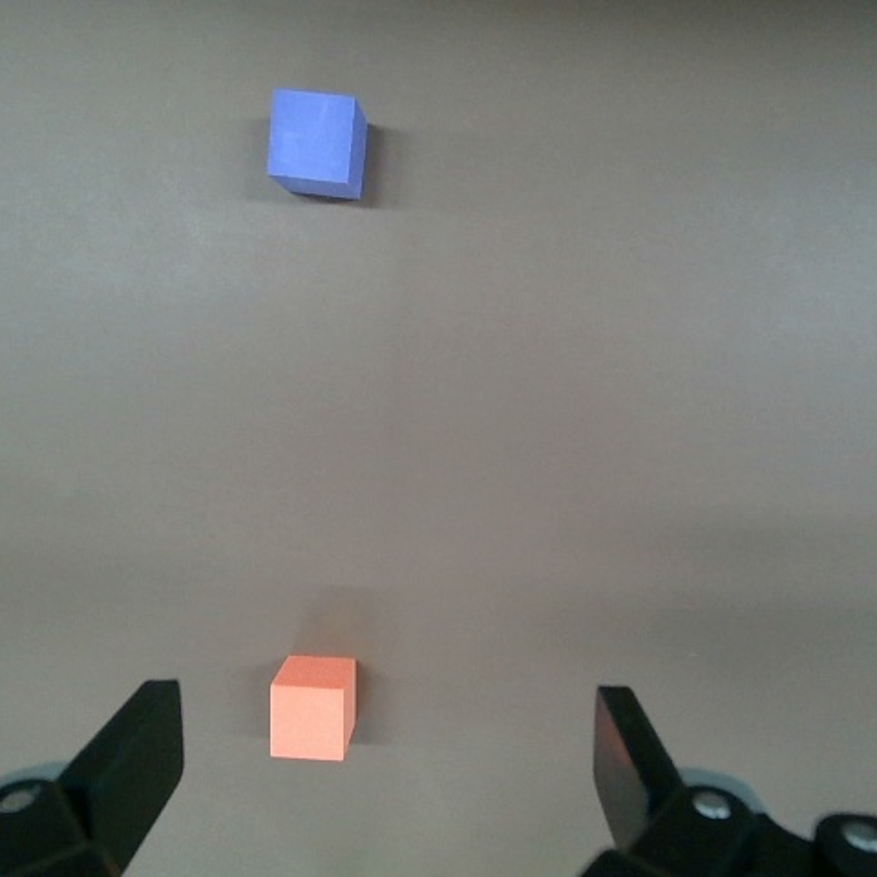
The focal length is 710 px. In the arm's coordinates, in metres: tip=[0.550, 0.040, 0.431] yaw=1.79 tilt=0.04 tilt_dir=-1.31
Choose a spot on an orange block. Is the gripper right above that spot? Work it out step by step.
Orange block: pixel (313, 689)
Spot straight below the gripper: (445, 451)
Error right in the picture ≈ -0.108 m
Error up in the picture ≈ -0.186 m
Picture right, in the arm's axes = (cos(yaw), sin(yaw)) = (cos(1.79), sin(1.79)) = (-0.217, 0.976)
Picture up, in the arm's axes = (-sin(yaw), cos(yaw)) = (-0.976, -0.217)
Move = error right × picture right + error up × picture up = -0.108 × (-0.217, 0.976) + (-0.186) × (-0.976, -0.217) = (0.205, -0.065) m
Target = tip + move = (0.550, 0.040) + (0.205, -0.065) = (0.755, -0.025) m
Length of the move = √(0.205² + (-0.065)²) = 0.215 m
Lined up (within 0.02 m)? 0.215 ≥ 0.02, so no
